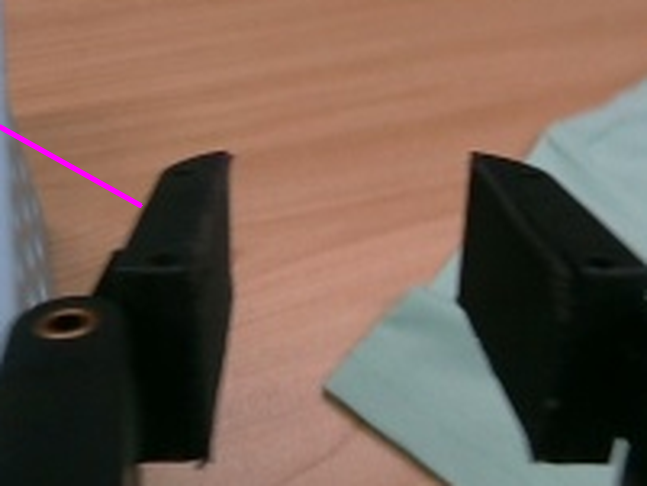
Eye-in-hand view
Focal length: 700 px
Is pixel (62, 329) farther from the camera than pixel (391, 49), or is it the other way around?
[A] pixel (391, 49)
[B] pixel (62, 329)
[A] pixel (391, 49)
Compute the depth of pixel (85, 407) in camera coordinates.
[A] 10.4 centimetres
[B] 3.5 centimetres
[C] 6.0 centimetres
[C] 6.0 centimetres
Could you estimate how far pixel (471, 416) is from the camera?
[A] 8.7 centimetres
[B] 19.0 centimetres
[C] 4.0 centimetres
[B] 19.0 centimetres
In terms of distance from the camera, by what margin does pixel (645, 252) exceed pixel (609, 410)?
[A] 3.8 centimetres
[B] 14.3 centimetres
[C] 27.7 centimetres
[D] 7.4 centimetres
[B] 14.3 centimetres
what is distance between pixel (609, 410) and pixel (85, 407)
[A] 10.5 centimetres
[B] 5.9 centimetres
[B] 5.9 centimetres
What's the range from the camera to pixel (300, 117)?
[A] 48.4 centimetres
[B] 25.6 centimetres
[B] 25.6 centimetres
